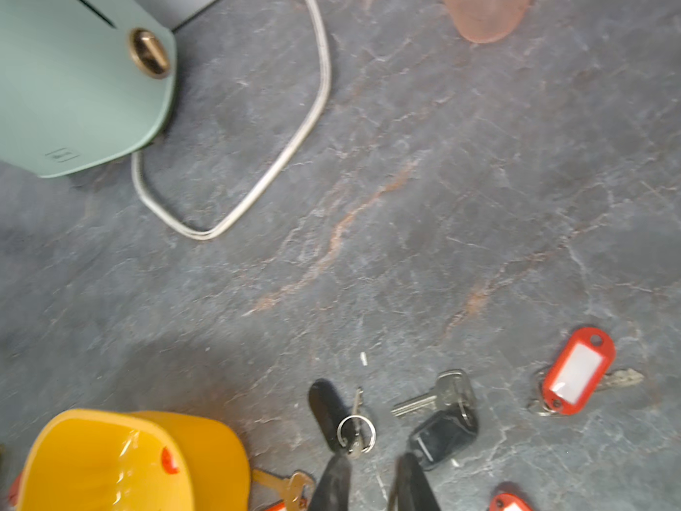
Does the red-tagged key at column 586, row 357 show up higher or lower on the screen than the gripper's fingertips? higher
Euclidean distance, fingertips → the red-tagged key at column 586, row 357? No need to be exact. 15 cm
